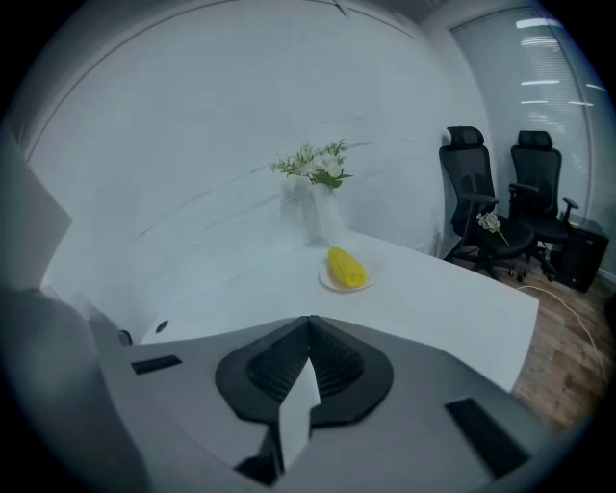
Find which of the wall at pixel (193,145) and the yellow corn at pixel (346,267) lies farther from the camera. wall
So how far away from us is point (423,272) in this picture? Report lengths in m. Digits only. 0.253
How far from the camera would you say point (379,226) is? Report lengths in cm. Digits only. 69.7
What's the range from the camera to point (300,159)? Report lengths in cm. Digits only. 35.4
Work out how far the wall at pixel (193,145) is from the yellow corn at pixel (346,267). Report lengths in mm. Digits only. 605
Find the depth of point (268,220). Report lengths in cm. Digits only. 51.7
